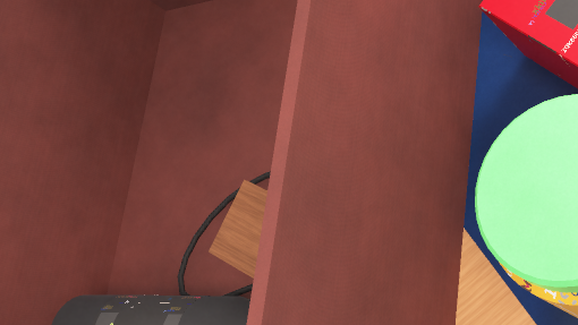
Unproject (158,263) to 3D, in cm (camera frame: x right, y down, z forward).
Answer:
(-9.5, 7.3, 66.4)

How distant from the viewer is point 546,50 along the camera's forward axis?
0.46 meters

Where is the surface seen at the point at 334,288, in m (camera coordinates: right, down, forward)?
(0.021, 0.058, 0.415)

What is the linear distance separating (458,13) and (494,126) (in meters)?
0.07

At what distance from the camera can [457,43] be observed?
1.753 feet

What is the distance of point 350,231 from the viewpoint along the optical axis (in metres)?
0.43

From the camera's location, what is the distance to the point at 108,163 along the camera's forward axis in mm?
697

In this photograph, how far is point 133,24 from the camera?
72.7cm

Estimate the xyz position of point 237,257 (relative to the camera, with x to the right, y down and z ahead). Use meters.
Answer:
(-0.031, 0.057, 0.546)

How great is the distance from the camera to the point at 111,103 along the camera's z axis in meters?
0.70

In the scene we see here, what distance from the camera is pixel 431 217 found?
0.49 meters

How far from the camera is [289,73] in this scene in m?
0.41

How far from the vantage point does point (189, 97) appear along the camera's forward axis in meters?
0.70
